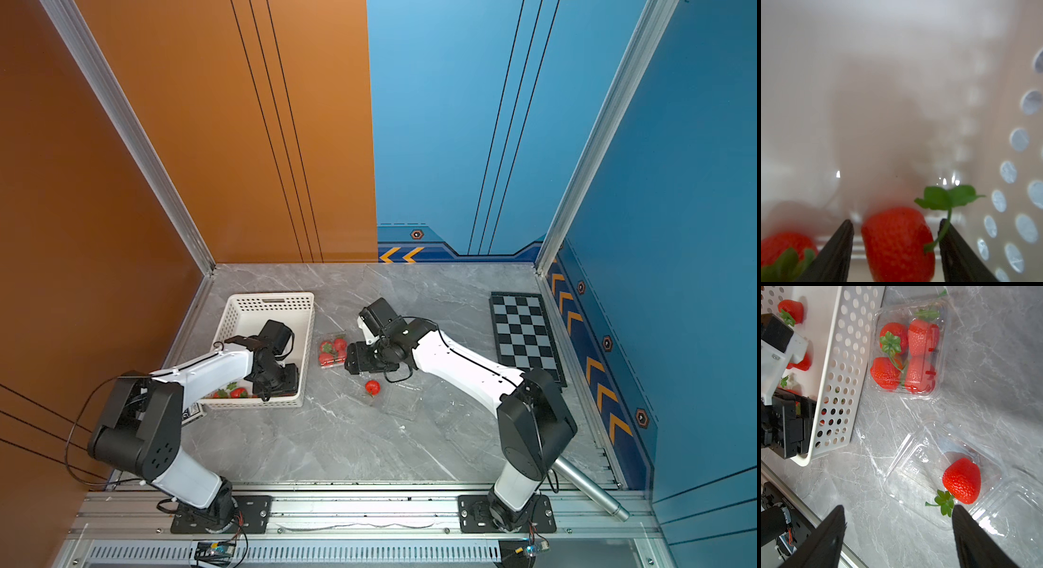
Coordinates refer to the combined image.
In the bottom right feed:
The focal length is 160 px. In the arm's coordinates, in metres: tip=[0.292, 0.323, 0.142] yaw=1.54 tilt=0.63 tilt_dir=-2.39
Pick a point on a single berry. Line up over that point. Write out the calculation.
Single berry: at (962, 480)
Going straight down, the gripper lands at: (944, 462)
Gap right in the image ≈ 0.026 m
Gap up in the image ≈ -0.005 m
Image right, in the arm's axes = (cos(yaw), sin(yaw)) = (cos(1.54), sin(1.54)) = (0.031, 1.000)
Image up, in the arm's axes = (-sin(yaw), cos(yaw)) = (-1.000, 0.031)
Move = gap right × image right + gap up × image up = 0.026 × (0.031, 1.000) + (-0.005) × (-1.000, 0.031) = (0.006, 0.026) m
Target = tip + move = (0.292, 0.323) + (0.006, 0.026) = (0.298, 0.349) m
Distance to move = √(0.006² + 0.026²) = 0.027 m
Lined up already (within 0.02 m)? 0.027 ≥ 0.02, so no
